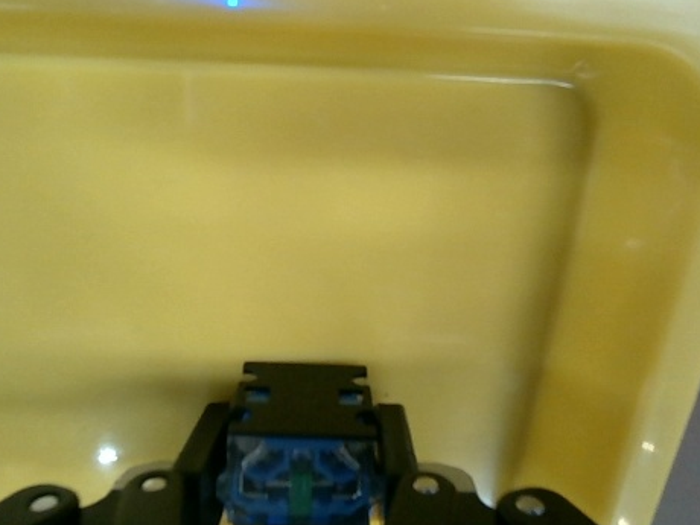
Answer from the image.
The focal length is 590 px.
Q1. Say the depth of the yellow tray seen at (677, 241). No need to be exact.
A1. approx. 13 centimeters

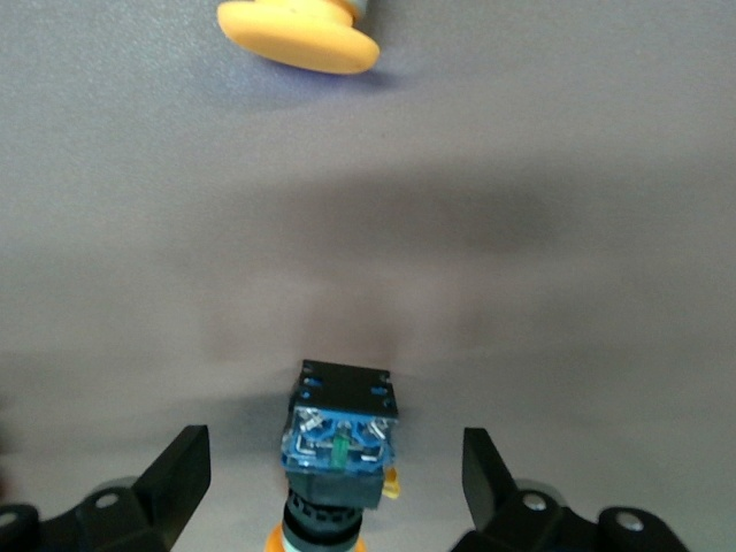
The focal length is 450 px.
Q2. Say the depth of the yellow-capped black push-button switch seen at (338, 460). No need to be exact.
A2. approx. 14 centimeters

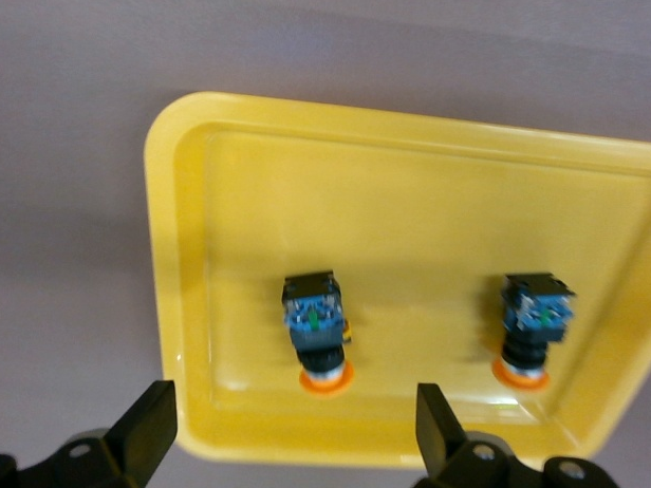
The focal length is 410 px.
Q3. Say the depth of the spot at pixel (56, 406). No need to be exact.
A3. approx. 32 centimeters

